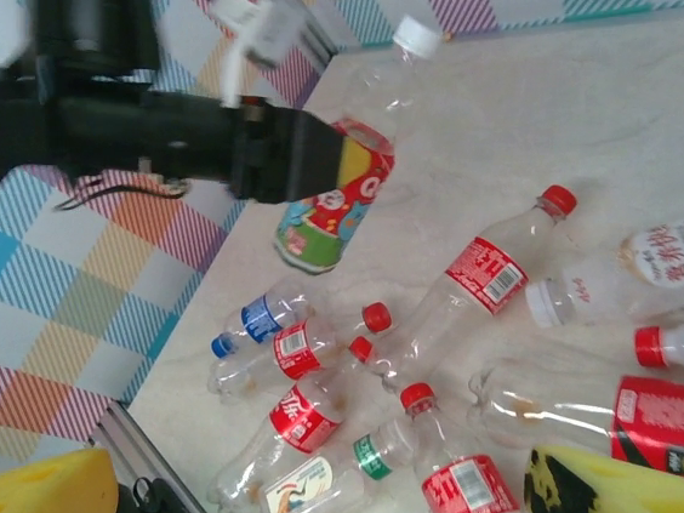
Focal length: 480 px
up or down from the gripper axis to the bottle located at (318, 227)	down
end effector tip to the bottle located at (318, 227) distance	30.0 centimetres
